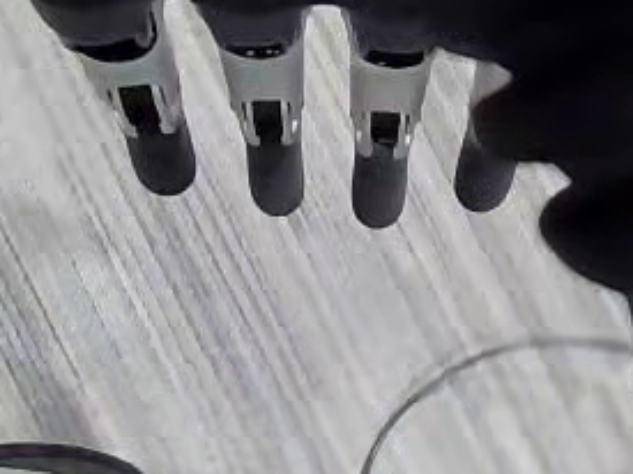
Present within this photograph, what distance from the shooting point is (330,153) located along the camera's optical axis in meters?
0.657

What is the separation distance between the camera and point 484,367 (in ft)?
2.174

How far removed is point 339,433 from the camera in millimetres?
626

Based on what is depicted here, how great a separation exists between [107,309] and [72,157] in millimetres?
133

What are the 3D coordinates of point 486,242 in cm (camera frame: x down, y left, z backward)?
(0.7, -17.0, -68.2)

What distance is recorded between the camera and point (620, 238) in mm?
60

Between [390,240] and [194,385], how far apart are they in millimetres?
223

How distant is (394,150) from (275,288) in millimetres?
465

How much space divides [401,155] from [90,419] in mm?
492

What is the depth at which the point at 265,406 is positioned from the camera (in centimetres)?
61.5

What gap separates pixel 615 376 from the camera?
0.691 metres

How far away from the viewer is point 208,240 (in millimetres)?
624

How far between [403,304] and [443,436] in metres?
0.130

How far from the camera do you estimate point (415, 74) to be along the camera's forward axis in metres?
0.151

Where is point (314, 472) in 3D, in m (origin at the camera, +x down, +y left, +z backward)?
(0.213, 0.002, -0.617)

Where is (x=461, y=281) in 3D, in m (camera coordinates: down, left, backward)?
(0.045, -0.142, -0.670)

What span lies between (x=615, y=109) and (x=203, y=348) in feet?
1.903

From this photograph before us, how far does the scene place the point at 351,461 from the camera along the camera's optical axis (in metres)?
0.624
